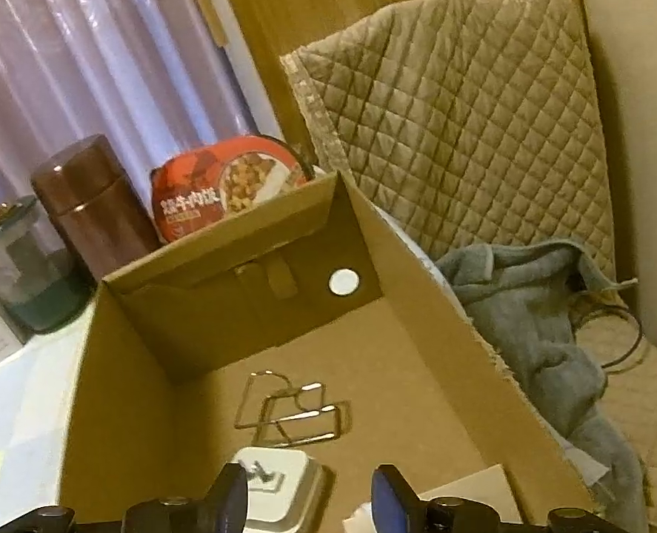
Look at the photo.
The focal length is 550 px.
how much farther is point column 569, row 258 compared to point column 94, row 435
Reply in plain English.
The extra depth of point column 569, row 258 over point column 94, row 435 is 475mm.
Where along the depth axis is point column 136, row 24, counting from the camera? Reply in plain English.
The range from the camera to point column 136, row 24 is 1356mm.
For this image, determine the depth of point column 155, row 394. Reply in plain English.
Point column 155, row 394 lies at roughly 432mm from the camera.
Which has the lower depth value, point column 452, row 178 or point column 126, row 493? Reply in plain English.
In this photo, of point column 452, row 178 and point column 126, row 493, the one closer to the camera is point column 126, row 493.
what depth is point column 412, row 323 at
Reply in plain English.
Seen from the camera, point column 412, row 323 lies at a depth of 409mm.
